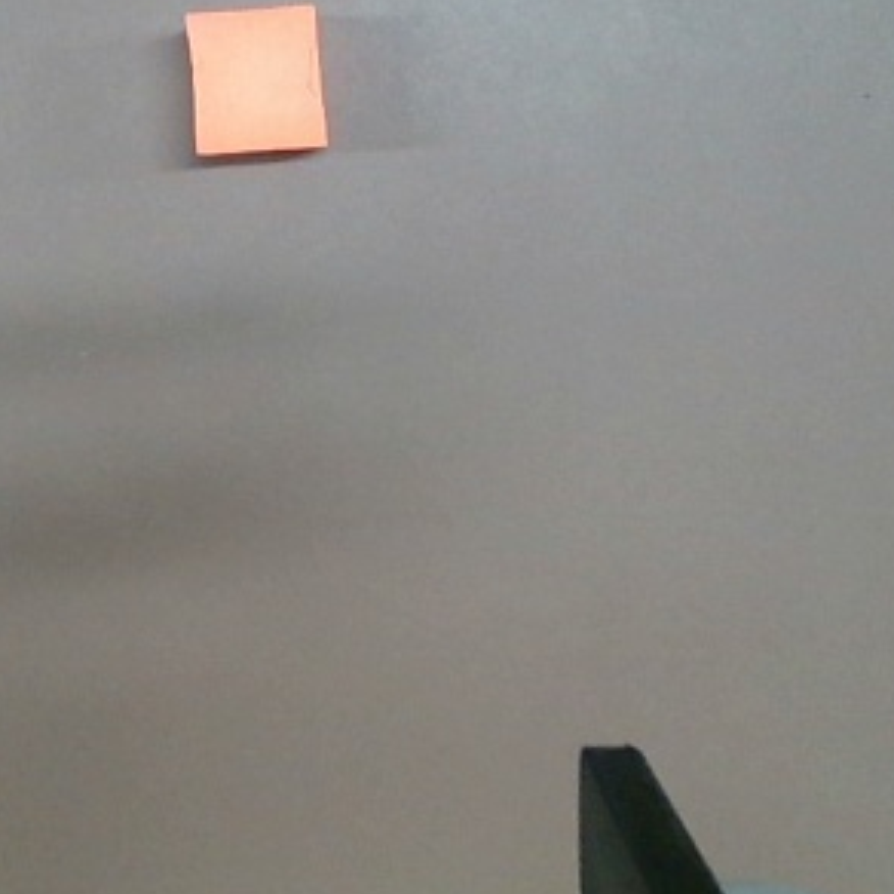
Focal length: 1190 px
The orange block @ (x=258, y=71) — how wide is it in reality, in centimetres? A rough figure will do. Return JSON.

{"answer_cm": 6}

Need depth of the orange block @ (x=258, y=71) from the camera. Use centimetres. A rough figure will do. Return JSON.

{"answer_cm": 54}

